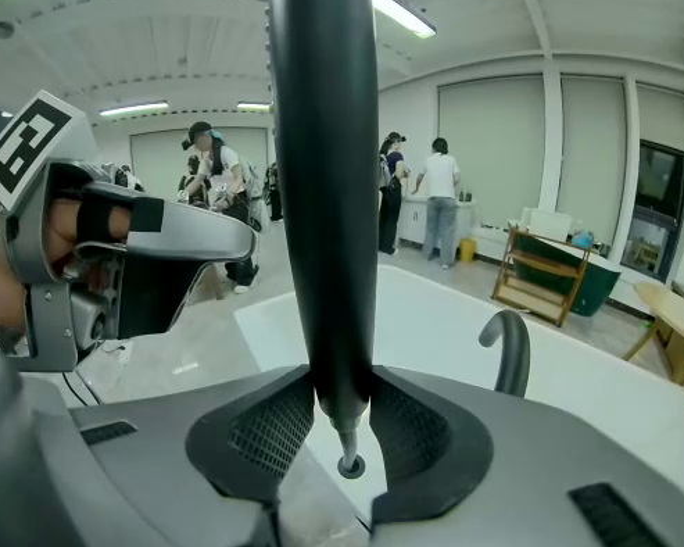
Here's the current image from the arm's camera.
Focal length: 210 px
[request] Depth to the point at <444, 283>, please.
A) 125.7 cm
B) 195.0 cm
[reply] B)
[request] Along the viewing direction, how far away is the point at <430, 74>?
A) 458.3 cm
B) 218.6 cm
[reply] B)
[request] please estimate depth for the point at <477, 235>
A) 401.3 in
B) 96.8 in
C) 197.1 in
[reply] B)
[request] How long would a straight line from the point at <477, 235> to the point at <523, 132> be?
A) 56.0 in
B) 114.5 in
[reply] A)
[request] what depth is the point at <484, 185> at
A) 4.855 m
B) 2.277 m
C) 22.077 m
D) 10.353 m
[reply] B)
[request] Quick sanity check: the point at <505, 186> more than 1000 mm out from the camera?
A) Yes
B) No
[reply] A)
